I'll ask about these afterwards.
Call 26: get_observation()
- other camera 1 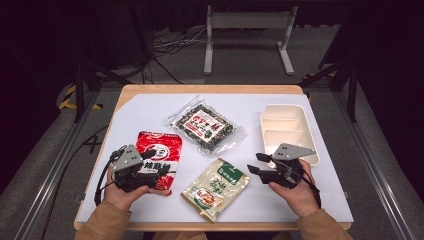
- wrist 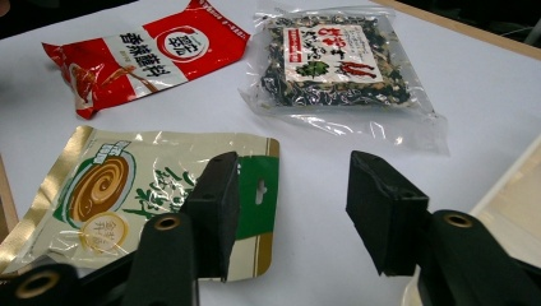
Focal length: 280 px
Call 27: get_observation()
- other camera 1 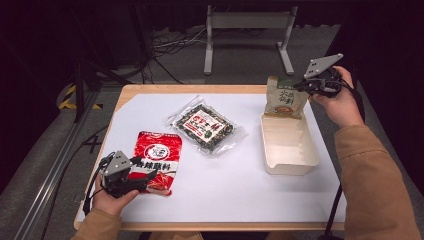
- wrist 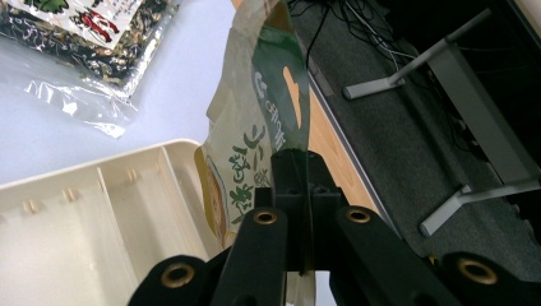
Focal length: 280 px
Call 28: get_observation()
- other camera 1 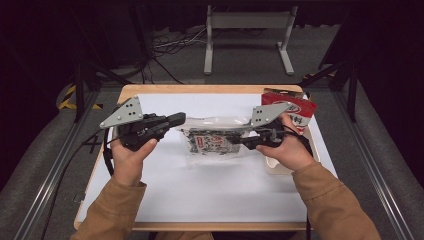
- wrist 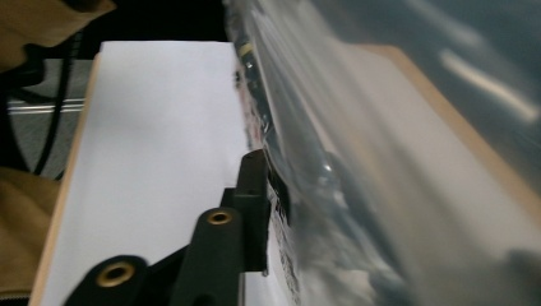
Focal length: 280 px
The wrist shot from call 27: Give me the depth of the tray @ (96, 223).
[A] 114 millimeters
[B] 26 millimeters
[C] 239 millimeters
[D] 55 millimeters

C

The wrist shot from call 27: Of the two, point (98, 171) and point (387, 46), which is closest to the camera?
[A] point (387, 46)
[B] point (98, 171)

B

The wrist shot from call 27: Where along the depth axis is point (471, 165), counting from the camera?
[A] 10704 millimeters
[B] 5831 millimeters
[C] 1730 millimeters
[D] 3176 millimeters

C

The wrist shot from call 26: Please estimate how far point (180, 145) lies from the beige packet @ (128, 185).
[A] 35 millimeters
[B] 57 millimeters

B

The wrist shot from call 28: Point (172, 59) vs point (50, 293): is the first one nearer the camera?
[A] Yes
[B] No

B

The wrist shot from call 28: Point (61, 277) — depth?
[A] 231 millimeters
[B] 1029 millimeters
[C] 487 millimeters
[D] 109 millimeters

A

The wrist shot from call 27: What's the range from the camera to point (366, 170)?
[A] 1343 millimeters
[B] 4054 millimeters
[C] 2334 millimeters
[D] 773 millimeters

A

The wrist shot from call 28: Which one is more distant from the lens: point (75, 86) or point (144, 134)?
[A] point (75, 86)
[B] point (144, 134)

A

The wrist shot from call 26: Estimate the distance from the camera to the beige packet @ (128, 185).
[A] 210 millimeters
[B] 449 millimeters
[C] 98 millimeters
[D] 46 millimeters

A

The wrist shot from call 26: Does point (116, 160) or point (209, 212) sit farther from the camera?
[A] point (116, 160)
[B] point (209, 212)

A

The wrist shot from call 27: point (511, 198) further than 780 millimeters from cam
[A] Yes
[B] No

A

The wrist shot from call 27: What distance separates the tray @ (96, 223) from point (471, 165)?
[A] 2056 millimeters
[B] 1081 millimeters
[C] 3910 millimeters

A

